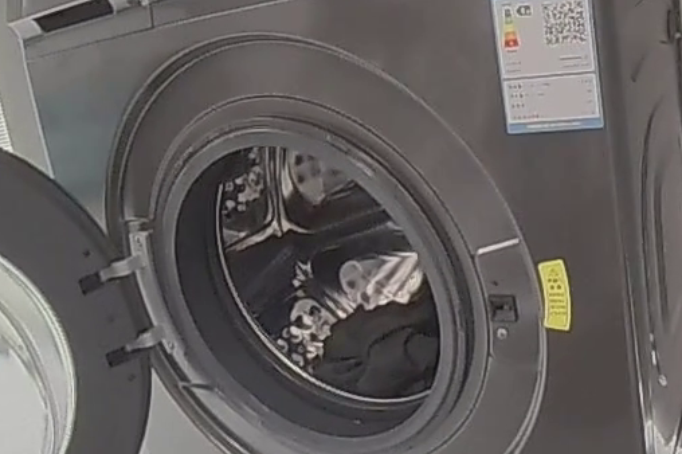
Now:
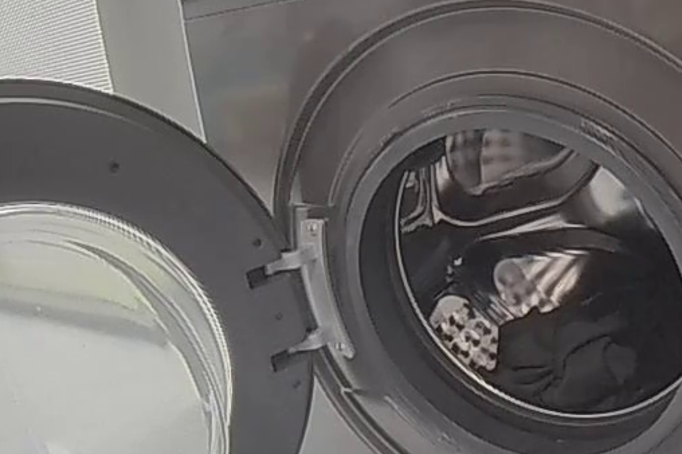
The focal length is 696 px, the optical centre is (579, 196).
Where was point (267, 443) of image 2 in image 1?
[107, 433]
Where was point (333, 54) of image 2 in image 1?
[138, 86]
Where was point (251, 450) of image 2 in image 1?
[90, 440]
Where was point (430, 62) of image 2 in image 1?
[210, 90]
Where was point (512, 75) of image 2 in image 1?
[272, 99]
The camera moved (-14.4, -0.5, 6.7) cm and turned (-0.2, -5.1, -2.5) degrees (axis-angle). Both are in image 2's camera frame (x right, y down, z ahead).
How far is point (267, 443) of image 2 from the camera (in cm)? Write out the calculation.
In image 1: (107, 433)
Lens distortion: too large to triangulate
Depth by eye ≈ 54.5 cm
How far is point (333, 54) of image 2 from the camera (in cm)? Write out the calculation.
In image 1: (138, 86)
Lens distortion: too large to triangulate
Depth by eye ≈ 50.3 cm
